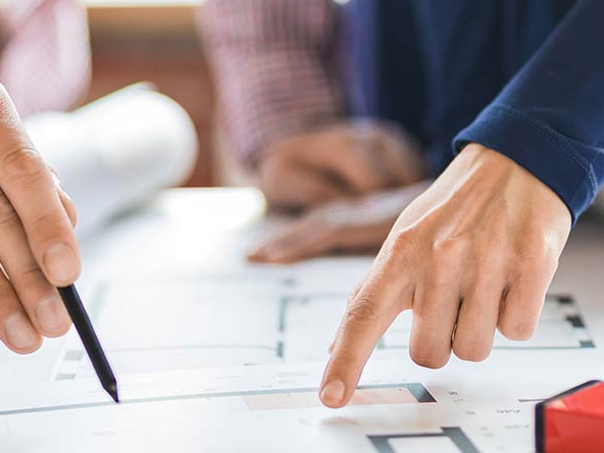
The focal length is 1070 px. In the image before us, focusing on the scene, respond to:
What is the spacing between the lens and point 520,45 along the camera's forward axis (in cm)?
82

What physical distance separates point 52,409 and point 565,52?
0.30 meters

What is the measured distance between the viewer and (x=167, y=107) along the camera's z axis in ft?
3.14

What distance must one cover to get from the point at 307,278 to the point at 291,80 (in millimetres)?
414

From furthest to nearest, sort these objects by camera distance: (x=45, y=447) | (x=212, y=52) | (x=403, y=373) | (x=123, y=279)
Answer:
(x=212, y=52)
(x=123, y=279)
(x=403, y=373)
(x=45, y=447)

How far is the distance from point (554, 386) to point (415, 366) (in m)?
0.07

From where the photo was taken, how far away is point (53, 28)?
1.31 metres

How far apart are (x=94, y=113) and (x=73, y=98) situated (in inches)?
21.0

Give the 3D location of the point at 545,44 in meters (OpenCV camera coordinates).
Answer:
(0.12, -0.09, 0.55)

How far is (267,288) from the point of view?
25.9 inches

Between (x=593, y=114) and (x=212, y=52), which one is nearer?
(x=593, y=114)

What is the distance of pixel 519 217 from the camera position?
0.49 meters

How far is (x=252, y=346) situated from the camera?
0.54 meters

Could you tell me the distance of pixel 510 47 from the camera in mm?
821

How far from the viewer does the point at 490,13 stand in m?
0.82

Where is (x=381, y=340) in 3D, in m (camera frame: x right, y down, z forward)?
(0.04, 0.06, 0.55)

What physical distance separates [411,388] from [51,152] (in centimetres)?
36

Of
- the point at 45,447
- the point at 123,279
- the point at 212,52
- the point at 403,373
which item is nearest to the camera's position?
the point at 45,447

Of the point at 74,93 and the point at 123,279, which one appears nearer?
the point at 123,279

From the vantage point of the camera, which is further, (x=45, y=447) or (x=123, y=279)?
(x=123, y=279)

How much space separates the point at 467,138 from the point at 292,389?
0.50 ft

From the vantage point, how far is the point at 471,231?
48 centimetres

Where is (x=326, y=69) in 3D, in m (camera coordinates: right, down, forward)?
(0.03, -0.16, 1.11)
